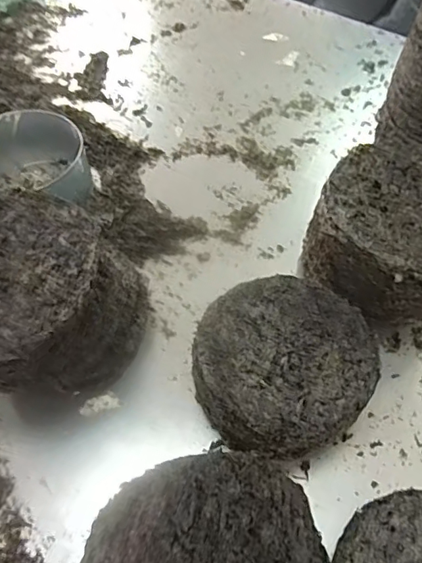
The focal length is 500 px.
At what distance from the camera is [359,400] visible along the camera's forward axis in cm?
50.3

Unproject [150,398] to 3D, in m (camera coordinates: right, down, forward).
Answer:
(-0.074, 0.147, 0.603)

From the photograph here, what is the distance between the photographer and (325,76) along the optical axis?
998 millimetres

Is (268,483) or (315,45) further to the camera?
(315,45)

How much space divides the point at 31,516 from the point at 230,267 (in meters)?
0.411

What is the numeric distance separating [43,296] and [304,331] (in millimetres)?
281

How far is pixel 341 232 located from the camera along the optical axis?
0.565 metres

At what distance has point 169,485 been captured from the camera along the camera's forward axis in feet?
1.144

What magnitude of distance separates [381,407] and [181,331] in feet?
0.900

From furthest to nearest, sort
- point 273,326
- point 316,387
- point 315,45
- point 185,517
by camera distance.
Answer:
point 315,45 > point 273,326 > point 316,387 > point 185,517

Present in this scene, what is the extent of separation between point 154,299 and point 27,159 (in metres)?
0.354

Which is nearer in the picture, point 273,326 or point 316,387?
point 316,387

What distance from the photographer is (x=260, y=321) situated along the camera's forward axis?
0.568 metres

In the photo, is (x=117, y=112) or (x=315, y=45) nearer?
(x=117, y=112)

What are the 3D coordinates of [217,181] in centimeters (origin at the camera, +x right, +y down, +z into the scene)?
(1.4, -15.6, 83.8)

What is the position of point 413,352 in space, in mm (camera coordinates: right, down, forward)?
(266, 94, 626)

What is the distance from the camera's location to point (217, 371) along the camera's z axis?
52.3cm

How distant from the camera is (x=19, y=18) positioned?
1152 mm

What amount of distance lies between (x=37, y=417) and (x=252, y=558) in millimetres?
338

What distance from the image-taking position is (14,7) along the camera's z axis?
3.889 feet

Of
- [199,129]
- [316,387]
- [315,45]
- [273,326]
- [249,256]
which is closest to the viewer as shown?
[316,387]

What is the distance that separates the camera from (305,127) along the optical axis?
907 millimetres

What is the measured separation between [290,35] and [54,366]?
0.873m
